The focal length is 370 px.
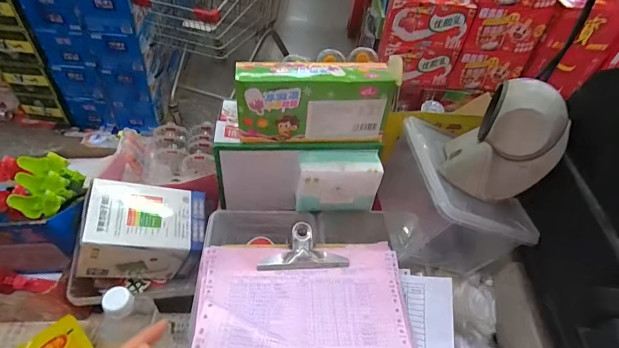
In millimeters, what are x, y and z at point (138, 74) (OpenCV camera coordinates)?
(-742, -434, 1625)

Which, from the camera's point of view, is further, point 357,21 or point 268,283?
point 357,21

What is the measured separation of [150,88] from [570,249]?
1.711 meters

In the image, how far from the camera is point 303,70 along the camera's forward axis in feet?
1.591

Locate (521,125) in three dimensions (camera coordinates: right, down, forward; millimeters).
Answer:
(236, -54, 416)

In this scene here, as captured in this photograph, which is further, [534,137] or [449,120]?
[449,120]

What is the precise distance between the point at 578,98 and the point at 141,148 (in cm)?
70.4

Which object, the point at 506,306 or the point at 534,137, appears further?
the point at 506,306

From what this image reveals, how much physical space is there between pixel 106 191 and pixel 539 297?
586 mm

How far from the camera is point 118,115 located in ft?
5.931

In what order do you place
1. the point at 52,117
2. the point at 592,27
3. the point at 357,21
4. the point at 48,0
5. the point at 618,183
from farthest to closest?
the point at 357,21 > the point at 52,117 > the point at 592,27 > the point at 48,0 > the point at 618,183

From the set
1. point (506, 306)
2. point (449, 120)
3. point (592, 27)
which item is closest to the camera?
point (506, 306)

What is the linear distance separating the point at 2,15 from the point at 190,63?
2.765ft

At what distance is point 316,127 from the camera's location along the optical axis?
1.705ft

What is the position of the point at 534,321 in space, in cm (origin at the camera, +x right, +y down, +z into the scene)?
(28.4, 18.6, 47.2)

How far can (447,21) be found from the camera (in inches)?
62.13

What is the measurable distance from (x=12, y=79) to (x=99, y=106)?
0.343m

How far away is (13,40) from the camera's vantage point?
1.504 m

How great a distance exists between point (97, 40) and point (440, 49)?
1.458 metres

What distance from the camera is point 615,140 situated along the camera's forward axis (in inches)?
15.99

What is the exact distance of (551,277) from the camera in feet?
1.468

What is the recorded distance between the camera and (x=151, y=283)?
60.5cm

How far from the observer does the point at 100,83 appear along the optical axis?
5.555ft
